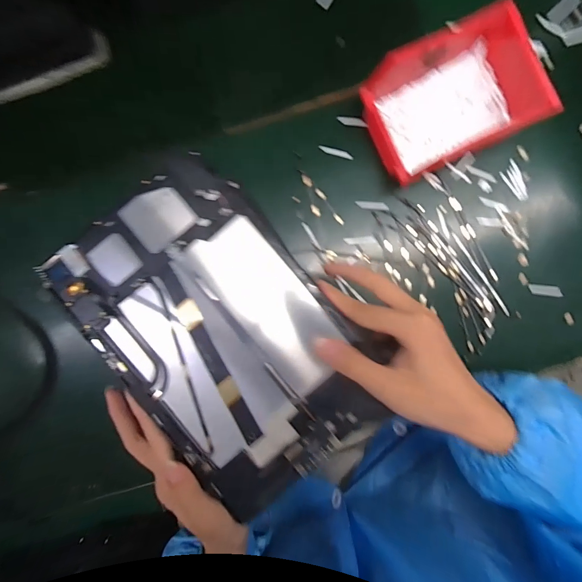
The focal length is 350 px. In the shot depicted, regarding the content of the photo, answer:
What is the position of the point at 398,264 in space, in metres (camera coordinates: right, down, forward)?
(0.119, -0.030, 0.385)

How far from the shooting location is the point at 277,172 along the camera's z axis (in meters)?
0.381

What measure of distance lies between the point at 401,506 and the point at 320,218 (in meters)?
0.318

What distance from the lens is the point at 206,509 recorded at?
24.6 centimetres

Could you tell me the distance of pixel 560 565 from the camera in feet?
0.847

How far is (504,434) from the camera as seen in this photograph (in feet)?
0.773

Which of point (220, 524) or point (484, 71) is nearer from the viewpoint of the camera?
point (220, 524)

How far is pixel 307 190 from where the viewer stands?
38.7 cm

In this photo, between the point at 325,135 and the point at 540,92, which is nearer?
the point at 540,92

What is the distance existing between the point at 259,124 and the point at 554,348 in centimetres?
40.5

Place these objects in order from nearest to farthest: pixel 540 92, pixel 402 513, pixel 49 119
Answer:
pixel 540 92 → pixel 402 513 → pixel 49 119

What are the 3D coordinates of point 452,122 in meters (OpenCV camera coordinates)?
(0.164, -0.171, 0.352)

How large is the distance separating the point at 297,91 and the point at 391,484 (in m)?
0.471

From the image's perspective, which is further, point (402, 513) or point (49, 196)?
point (49, 196)

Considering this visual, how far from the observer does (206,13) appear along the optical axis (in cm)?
34.2

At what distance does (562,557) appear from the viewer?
0.258 m

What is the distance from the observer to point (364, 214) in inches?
15.22

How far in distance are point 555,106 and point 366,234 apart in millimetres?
195

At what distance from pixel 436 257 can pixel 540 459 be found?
21.2 centimetres

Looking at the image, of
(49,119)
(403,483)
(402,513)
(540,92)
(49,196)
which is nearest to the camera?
(540,92)

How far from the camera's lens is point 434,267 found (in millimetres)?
381

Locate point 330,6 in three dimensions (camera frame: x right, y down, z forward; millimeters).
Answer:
(43, -313, 381)

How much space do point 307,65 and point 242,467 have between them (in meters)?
0.414
